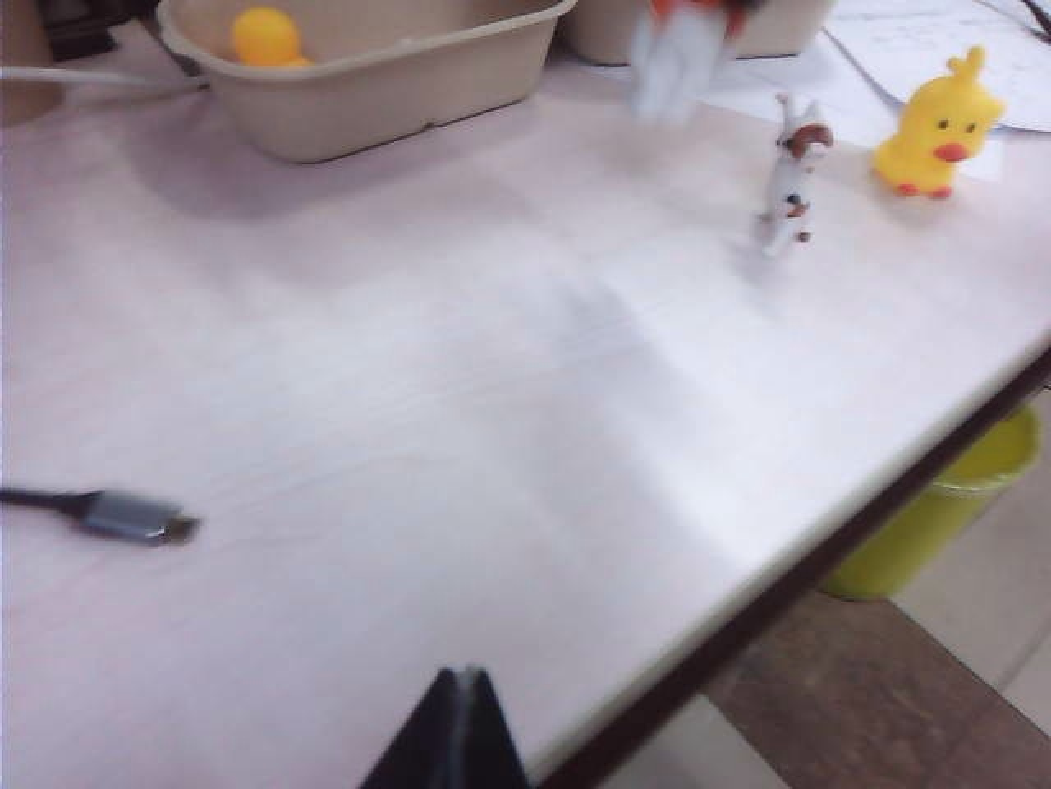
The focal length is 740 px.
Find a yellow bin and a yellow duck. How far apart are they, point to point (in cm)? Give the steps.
Yellow bin: at (953, 502), depth ≈ 83.2 cm
Yellow duck: at (263, 33), depth ≈ 32.7 cm
Offset across the image ≈ 64.2 cm
Depth offset = 83.2 - 32.7 = 50.5 cm
Total distance = √(offset across the image² + depth offset²) = √(64.2² + 50.5²) = 81.7 cm
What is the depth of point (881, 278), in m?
0.301
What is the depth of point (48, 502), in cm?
20.3
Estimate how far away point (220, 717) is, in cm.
17.4
